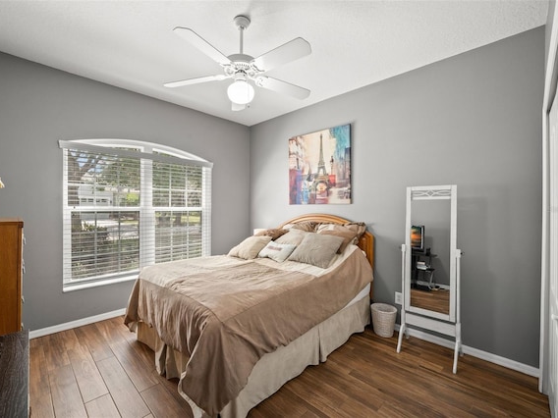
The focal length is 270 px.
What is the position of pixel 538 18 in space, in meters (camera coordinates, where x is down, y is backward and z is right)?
(-1.44, -2.13, 1.96)

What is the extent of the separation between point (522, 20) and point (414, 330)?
282 cm

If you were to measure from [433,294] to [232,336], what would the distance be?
1945 millimetres

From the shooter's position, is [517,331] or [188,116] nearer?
[517,331]

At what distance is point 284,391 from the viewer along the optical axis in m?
1.95

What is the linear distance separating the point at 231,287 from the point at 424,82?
274cm

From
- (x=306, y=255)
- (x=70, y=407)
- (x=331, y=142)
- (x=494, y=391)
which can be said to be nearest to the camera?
(x=70, y=407)

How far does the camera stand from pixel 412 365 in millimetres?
2328

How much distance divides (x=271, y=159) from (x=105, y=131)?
227 centimetres

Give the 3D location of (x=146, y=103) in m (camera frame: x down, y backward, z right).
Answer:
(-1.35, -3.41, -1.70)

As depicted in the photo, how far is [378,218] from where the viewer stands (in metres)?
3.15

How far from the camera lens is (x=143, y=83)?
3.09 m

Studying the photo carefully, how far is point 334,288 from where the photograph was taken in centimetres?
246

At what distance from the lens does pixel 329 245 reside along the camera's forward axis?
9.45 ft

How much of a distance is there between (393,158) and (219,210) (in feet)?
8.50

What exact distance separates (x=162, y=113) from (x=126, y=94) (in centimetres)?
46

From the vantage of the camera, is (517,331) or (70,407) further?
(517,331)

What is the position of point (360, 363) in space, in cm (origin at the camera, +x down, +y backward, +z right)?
(131, -233, 68)

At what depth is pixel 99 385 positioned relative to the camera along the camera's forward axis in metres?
1.95

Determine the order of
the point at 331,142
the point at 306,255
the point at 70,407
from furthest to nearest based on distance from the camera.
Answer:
the point at 331,142
the point at 306,255
the point at 70,407

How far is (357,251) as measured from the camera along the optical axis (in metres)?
2.93

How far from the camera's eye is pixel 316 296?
88.9 inches

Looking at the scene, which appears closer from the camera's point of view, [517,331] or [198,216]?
[517,331]
